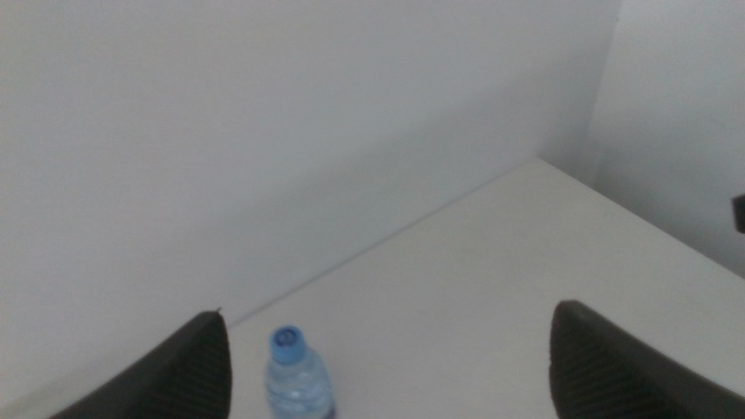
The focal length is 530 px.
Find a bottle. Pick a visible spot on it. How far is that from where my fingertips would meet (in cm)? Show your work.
Where the fingertips would meet: pixel (389, 347), depth ≈ 11.9 cm
Bottle: pixel (296, 376), depth ≈ 48.5 cm
Ahead = object depth - fingertip depth = 48.5 - 11.9 = 36.6 cm
Right of the fingertips ≈ -7.4 cm
Down from the fingertips ≈ 12.2 cm
Total distance = sqrt(ahead^2 + right^2 + down^2) = sqrt(36.6^2 + (-7.4)^2 + 12.2^2) = 39.3 cm
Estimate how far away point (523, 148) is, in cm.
90.6
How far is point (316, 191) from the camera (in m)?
0.666
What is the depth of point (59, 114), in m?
0.429
